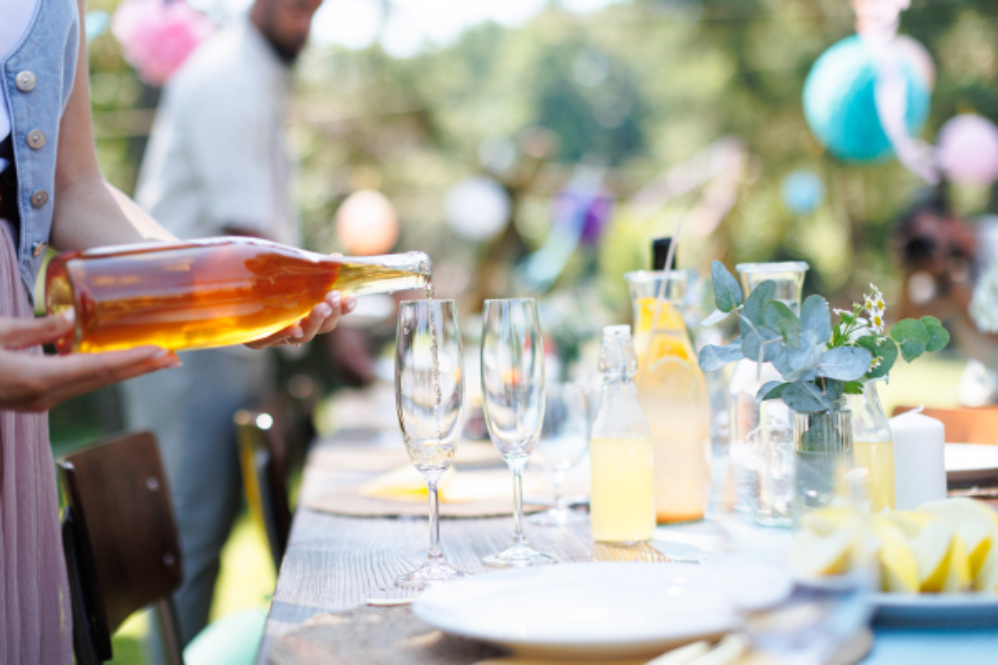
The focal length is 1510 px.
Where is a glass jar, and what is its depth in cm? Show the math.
Location: (762, 418)
Edge pixels: (759, 521), (769, 265)
Size in the image = sqrt((769 - 759)**2 + (521 - 265)**2) = 256 px
Real size ~ 23.3 cm
Depth = focal length * real size / size in the image = 1510 * 23.3 / 256 = 137.4 cm
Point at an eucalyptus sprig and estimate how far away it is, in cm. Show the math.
Location: (812, 341)
Edge pixels: (706, 325), (942, 348)
Size in the image = sqrt((942 - 706)**2 + (348 - 325)**2) = 237 px
Real size ~ 19.7 cm
Depth = focal length * real size / size in the image = 1510 * 19.7 / 237 = 125.5 cm
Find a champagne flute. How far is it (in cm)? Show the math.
Location: (428, 409)
Edge pixels: (428, 300), (431, 586)
Size in the image = sqrt((431 - 428)**2 + (586 - 300)**2) = 286 px
Real size ~ 23.9 cm
Depth = focal length * real size / size in the image = 1510 * 23.9 / 286 = 126.2 cm
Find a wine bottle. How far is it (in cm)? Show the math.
Location: (208, 291)
Edge pixels: (45, 305), (431, 268)
Size in the image = sqrt((431 - 45)**2 + (305 - 268)**2) = 388 px
Real size ~ 30.9 cm
Depth = focal length * real size / size in the image = 1510 * 30.9 / 388 = 120.3 cm
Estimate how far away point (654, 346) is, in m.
1.475
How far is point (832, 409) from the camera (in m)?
1.246
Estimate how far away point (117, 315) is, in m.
1.144
